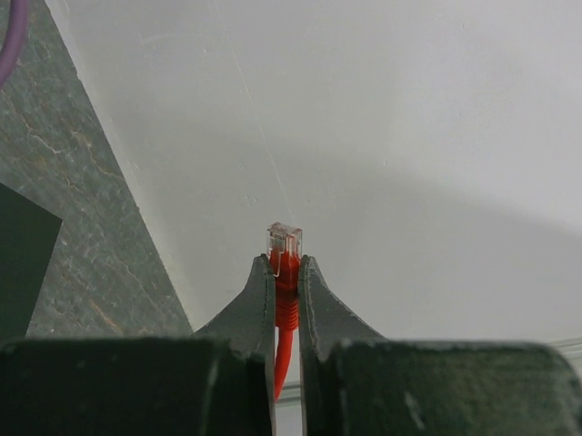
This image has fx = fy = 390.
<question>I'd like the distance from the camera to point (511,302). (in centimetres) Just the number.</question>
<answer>60.4</answer>
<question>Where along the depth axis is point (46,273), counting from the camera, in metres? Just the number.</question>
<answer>0.454</answer>
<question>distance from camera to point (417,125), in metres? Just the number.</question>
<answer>0.547</answer>
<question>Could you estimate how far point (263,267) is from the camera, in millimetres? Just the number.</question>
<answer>127</answer>
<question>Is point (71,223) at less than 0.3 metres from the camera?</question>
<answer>no</answer>
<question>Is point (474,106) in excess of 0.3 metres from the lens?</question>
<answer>yes</answer>
